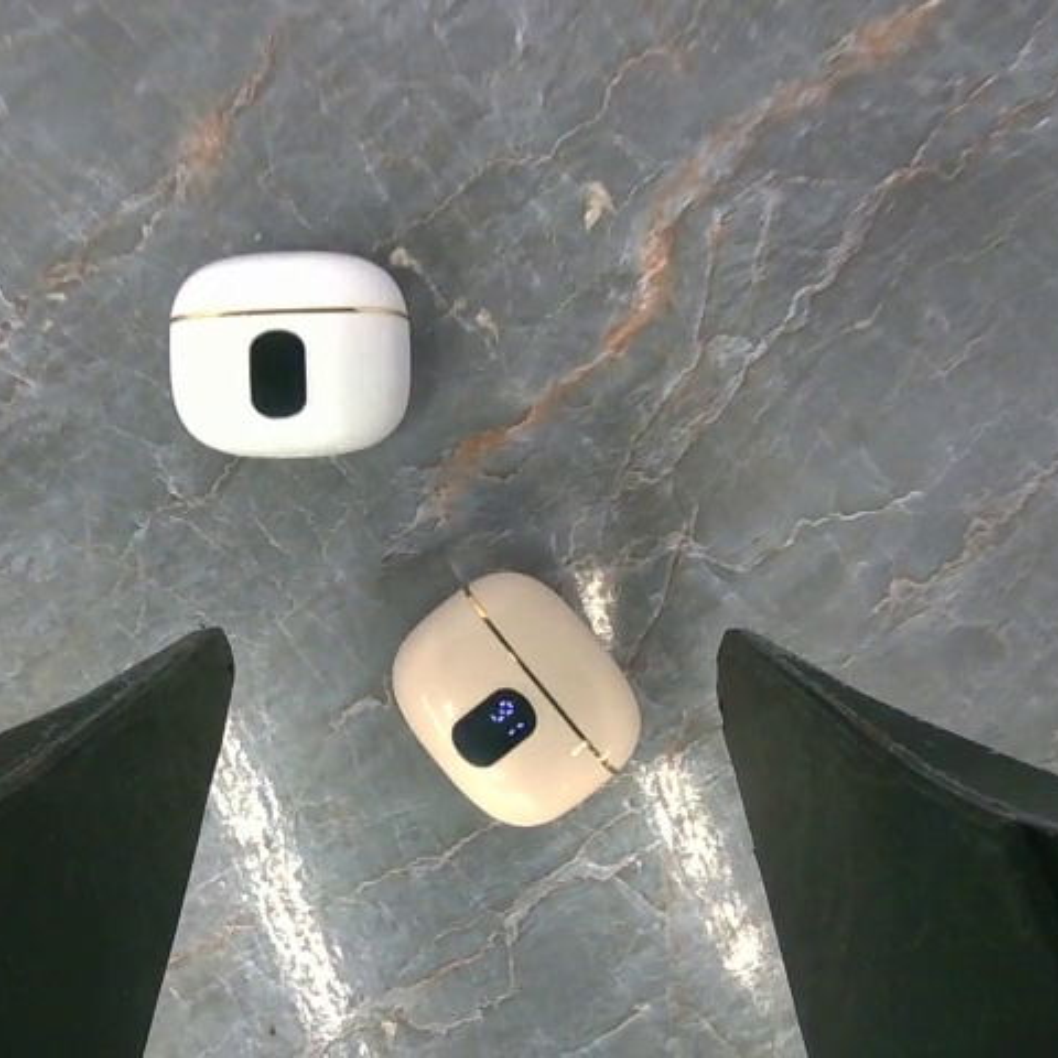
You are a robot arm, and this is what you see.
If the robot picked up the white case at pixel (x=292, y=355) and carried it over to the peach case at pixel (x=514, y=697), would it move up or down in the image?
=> down
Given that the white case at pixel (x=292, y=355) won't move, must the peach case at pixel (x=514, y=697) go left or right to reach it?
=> left
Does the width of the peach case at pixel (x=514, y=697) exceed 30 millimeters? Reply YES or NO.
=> YES
